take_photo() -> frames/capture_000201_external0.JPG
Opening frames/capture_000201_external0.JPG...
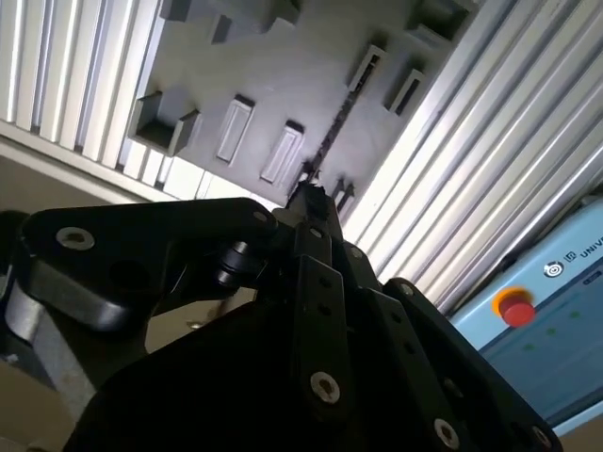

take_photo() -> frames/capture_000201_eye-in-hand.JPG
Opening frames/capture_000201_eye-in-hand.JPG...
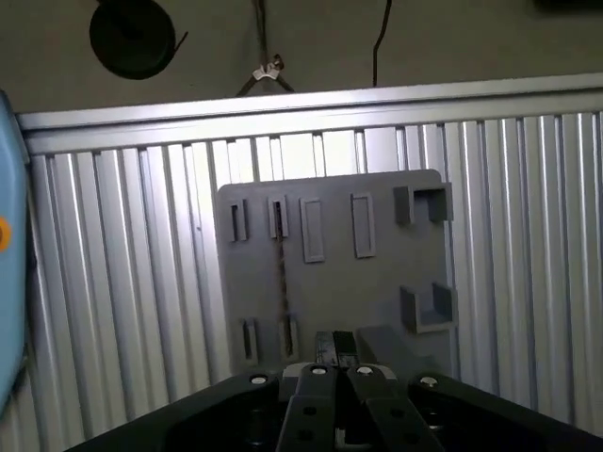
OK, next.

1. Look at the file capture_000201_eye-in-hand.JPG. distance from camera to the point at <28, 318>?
13.1 inches.
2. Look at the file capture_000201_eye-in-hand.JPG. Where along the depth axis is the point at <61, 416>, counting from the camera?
13.3 inches.
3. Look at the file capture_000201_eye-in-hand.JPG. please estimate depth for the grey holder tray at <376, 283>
13.7 inches.
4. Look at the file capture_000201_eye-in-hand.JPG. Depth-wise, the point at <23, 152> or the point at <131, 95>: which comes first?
The point at <23, 152>.
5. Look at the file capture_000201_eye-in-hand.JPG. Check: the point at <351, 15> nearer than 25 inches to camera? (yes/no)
No.
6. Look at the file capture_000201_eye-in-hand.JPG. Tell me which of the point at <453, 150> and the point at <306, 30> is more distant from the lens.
The point at <306, 30>.
